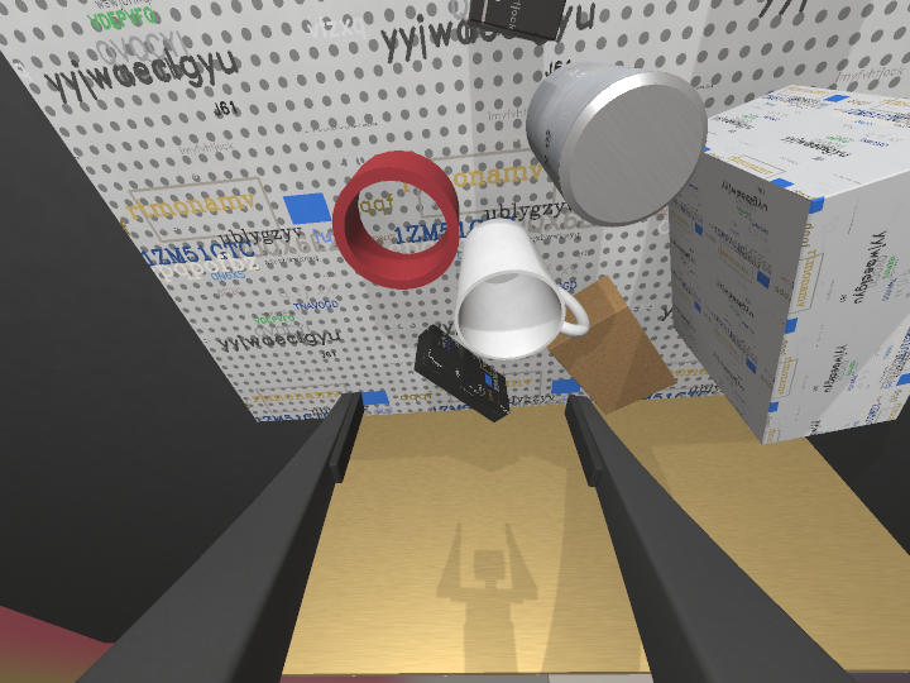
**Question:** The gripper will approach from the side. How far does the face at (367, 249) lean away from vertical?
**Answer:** 0°

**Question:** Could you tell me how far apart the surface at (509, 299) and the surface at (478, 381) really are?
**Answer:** 9.8cm

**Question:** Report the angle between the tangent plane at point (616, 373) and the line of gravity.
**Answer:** 90°

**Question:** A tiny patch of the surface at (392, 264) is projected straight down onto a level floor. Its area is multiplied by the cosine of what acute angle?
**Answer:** 90°

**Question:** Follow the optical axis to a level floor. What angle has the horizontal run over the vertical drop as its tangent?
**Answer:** 39°

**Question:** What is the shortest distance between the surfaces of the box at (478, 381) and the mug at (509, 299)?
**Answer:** 6.4cm

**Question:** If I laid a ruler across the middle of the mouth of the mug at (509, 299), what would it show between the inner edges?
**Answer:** 7.1cm

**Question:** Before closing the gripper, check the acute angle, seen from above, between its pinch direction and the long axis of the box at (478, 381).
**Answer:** 43°

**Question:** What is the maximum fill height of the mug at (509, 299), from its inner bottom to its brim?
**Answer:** 9.8cm

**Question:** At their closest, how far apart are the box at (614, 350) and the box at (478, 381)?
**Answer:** 7.6cm

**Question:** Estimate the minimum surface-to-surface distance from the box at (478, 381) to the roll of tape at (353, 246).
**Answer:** 7.1cm

